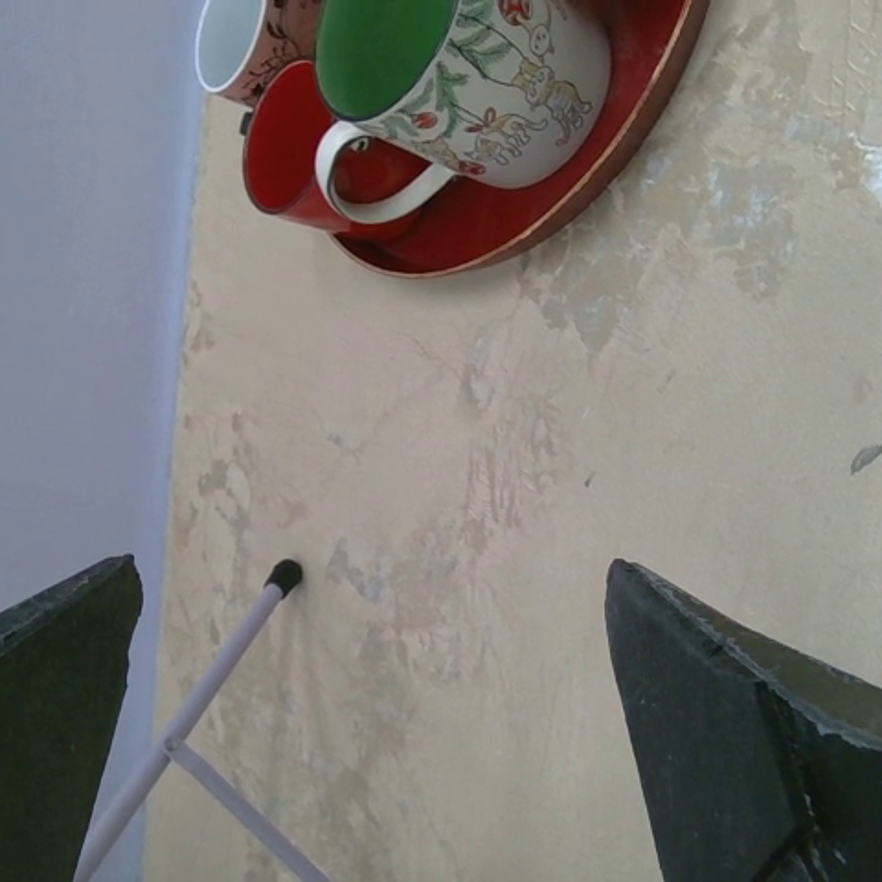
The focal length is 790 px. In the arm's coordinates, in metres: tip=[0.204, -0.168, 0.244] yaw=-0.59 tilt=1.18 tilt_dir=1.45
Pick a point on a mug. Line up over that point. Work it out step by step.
Mug: pixel (452, 78)
Going straight down, the gripper lands at: (836, 563)
Error right in the image ~ -0.104 m
Error up in the image ~ 0.204 m
Image right, in the arm's axes = (cos(yaw), sin(yaw)) = (cos(-0.59), sin(-0.59)) = (0.831, -0.556)
Image up, in the arm's axes = (-sin(yaw), cos(yaw)) = (0.556, 0.831)
Move = error right * image right + error up * image up = -0.104 * (0.831, -0.556) + 0.204 * (0.556, 0.831) = (0.027, 0.227) m
Target = tip + move = (0.204, -0.168) + (0.027, 0.227) = (0.231, 0.059) m
Distance to move = sqrt(0.027**2 + 0.227**2) = 0.229 m
Lined up before the move (within 0.02 m)? 0.229 >= 0.02, so no
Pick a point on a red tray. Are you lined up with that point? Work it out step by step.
Red tray: pixel (480, 225)
Going straight down, the gripper lands at: (836, 563)
Error right in the image ~ -0.173 m
Error up in the image ~ 0.186 m
Image right, in the arm's axes = (cos(yaw), sin(yaw)) = (cos(-0.59), sin(-0.59)) = (0.831, -0.556)
Image up, in the arm's axes = (-sin(yaw), cos(yaw)) = (0.556, 0.831)
Move = error right * image right + error up * image up = -0.173 * (0.831, -0.556) + 0.186 * (0.556, 0.831) = (-0.040, 0.251) m
Target = tip + move = (0.204, -0.168) + (-0.040, 0.251) = (0.164, 0.083) m
Distance to move = sqrt((-0.040)**2 + 0.251**2) = 0.254 m
Lined up (within 0.02 m)? 0.254 >= 0.02, so no
